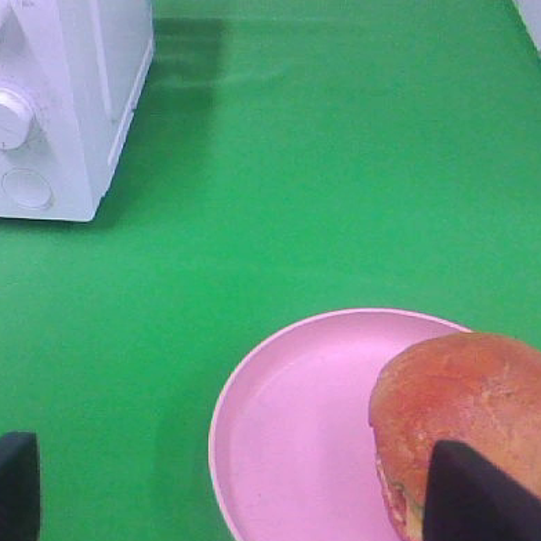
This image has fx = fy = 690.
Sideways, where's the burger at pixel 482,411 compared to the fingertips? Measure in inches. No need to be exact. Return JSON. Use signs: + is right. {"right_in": 4}
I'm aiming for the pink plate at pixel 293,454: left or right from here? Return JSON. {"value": "right"}
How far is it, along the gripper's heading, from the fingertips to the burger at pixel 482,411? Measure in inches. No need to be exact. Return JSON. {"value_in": 6}
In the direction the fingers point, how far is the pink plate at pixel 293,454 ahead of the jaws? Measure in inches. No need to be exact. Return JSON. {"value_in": 10}
